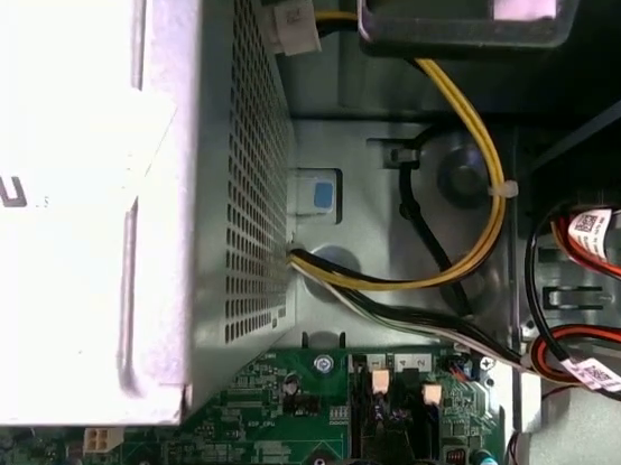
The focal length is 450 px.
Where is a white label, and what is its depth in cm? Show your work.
Position in the image: (589, 226)
Edges: (587, 250), (591, 209)
Apparent size = sqrt((591 - 587)**2 + (250 - 209)**2) = 41 px
Real size ~ 1.3 cm
Depth = focal length * real size / apparent size = 450 * 1.3 / 41 = 14.3 cm
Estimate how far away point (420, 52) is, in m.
0.064
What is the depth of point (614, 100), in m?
0.181
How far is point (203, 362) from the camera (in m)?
0.061
